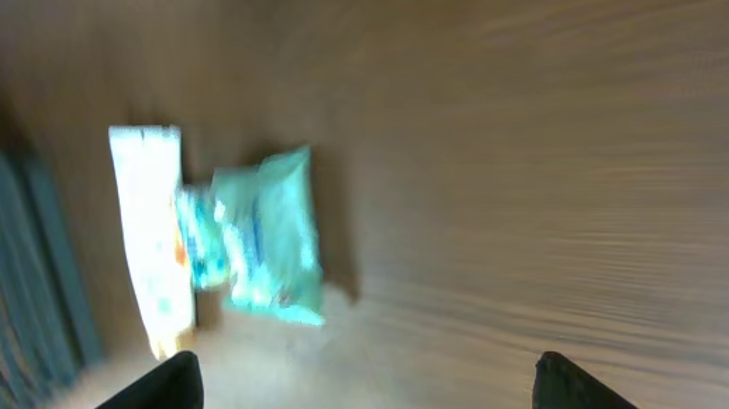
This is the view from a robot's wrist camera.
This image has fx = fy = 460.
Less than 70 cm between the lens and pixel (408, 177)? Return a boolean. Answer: True
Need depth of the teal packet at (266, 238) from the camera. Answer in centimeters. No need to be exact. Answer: Roughly 34 cm.
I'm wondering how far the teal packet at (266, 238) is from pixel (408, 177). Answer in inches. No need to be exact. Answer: Estimated: 5 in.
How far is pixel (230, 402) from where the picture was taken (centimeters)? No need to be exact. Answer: It's roughly 49 cm from the lens.
